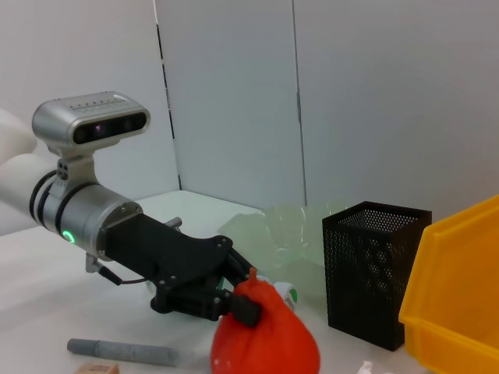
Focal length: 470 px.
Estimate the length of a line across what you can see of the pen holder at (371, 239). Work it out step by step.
Physical size: about 13.1 cm
Edges: (351, 334), (380, 204)
Size in pixels = sqrt((380 - 351)^2 + (334 - 204)^2) = 133 px
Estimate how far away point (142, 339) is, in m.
0.480
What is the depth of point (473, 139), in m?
0.534
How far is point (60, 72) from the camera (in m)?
0.900
